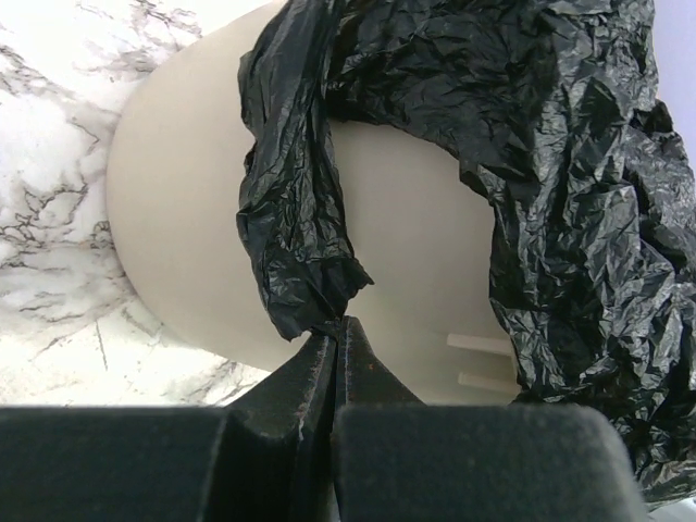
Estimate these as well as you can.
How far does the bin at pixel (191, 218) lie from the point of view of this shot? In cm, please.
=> roughly 21.9 cm
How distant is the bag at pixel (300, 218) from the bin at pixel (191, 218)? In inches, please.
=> roughly 4.2 in
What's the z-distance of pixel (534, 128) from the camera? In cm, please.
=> roughly 11.4 cm
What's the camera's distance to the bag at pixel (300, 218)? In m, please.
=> roughly 0.131 m
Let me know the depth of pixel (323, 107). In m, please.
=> roughly 0.135 m
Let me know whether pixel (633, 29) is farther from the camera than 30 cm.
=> no
